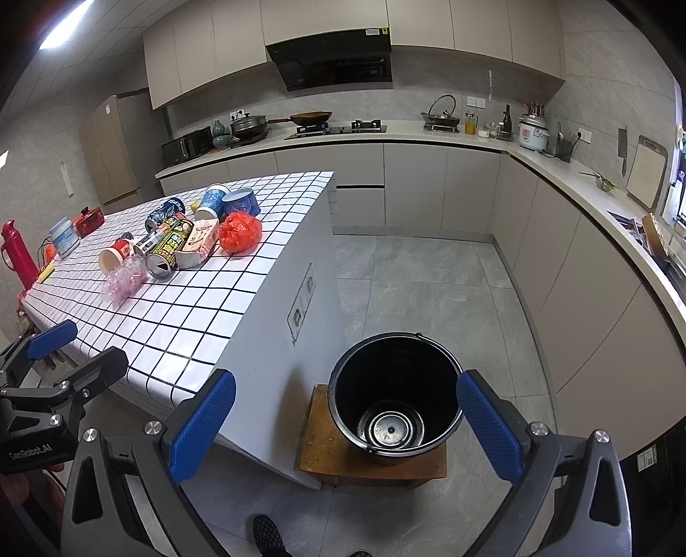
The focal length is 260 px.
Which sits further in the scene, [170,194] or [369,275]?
[170,194]

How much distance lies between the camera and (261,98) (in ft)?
5.844

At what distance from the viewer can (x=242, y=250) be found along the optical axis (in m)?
0.394

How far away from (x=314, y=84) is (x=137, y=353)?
2267 millimetres

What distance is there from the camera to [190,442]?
66 mm

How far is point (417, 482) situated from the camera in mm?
658

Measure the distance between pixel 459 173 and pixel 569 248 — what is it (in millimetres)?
971

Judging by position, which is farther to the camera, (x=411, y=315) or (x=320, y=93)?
(x=320, y=93)

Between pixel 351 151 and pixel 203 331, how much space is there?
65.38 inches

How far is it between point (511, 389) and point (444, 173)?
1389 mm

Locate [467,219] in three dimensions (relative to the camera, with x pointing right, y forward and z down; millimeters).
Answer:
(914, 1762, -573)

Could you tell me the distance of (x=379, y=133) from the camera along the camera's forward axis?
1.494 m

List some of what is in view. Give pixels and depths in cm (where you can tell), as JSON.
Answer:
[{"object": "empty black bucket", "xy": [395, 407], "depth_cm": 62.1}, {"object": "wooden stool", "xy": [326, 446], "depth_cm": 56.5}, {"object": "red thermos", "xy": [17, 253]}]

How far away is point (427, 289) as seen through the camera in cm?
154.6

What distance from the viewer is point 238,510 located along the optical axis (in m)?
0.717

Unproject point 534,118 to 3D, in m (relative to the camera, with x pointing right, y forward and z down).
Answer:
(1.325, 1.165, -1.248)

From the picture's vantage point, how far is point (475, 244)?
6.137ft

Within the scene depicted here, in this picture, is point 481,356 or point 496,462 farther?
point 481,356
